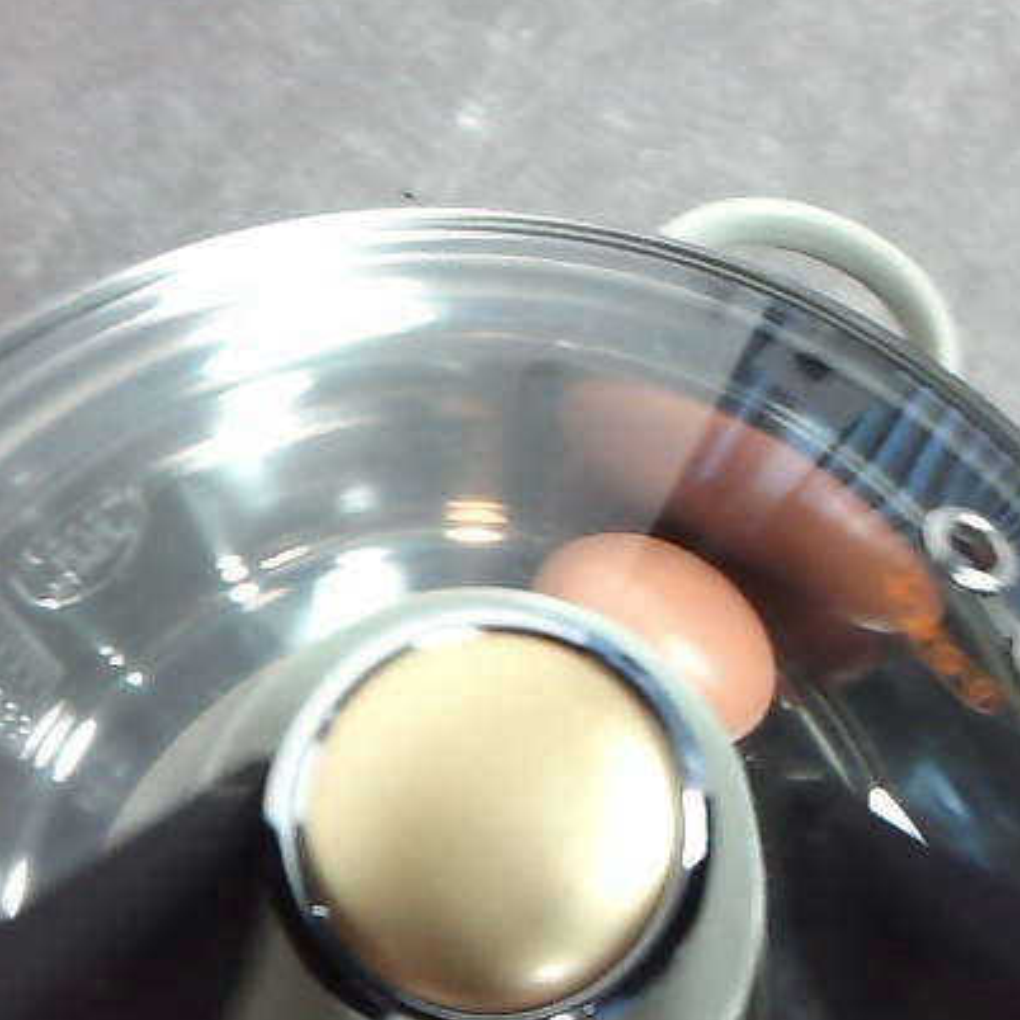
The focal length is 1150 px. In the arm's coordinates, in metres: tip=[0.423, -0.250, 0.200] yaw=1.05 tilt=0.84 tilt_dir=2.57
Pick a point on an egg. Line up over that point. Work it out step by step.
Egg: pixel (668, 617)
Where the gripper would land: (520, 787)
Offset right in the picture: about 0.037 m
Offset up in the picture: about 0.065 m
Picture right, in the arm's axes = (cos(yaw), sin(yaw)) = (cos(1.05), sin(1.05)) = (0.498, 0.867)
Picture up, in the arm's axes = (-sin(yaw), cos(yaw)) = (-0.867, 0.498)
Move = offset right * picture right + offset up * picture up = 0.037 * (0.498, 0.867) + 0.065 * (-0.867, 0.498) = (-0.038, 0.064) m
Target = tip + move = (0.423, -0.250) + (-0.038, 0.064) = (0.385, -0.186) m
Distance to move = sqrt((-0.038)^2 + 0.064^2) = 0.074 m
Lined up to begin with (within 0.02 m)? 0.074 >= 0.02, so no
